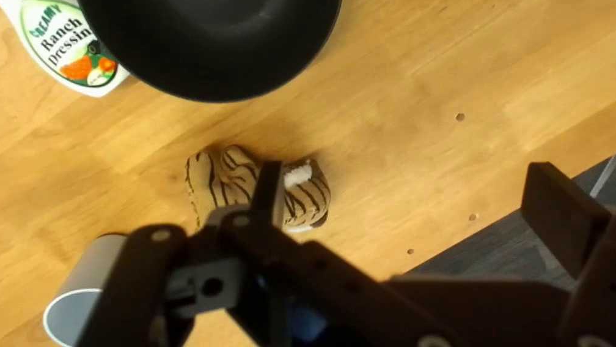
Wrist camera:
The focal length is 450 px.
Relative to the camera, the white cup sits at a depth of 40 cm.
